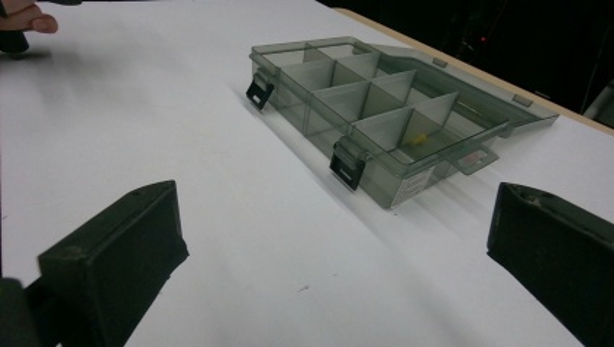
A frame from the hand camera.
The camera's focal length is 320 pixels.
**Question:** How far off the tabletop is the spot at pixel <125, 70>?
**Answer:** 0.0 centimeters

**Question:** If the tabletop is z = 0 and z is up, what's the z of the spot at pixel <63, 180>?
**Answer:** 0.0 centimeters

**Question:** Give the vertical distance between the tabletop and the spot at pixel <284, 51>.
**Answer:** 3.5 centimeters

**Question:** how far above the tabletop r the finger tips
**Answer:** 7.3 centimeters

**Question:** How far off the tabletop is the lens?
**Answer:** 15.2 centimeters

